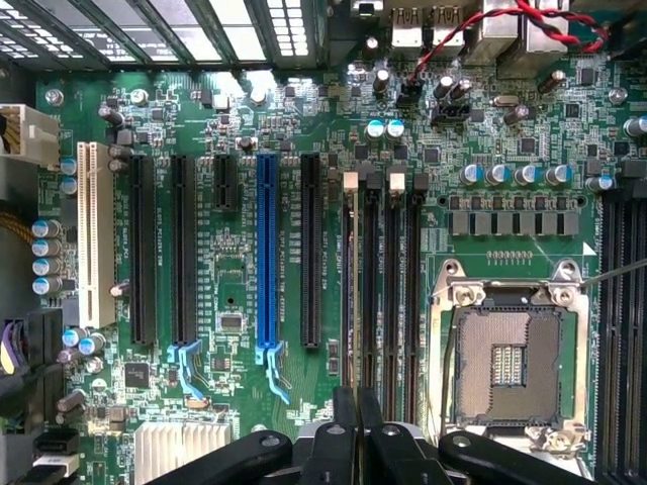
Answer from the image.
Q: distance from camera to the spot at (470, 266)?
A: 0.193 meters
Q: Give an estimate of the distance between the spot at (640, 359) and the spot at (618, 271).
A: 0.060 meters
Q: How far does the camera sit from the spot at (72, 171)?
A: 0.190 meters
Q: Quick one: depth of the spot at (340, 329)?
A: 0.196 meters
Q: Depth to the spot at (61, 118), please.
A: 0.195 meters
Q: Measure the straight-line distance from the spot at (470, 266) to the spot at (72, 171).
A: 0.198 meters
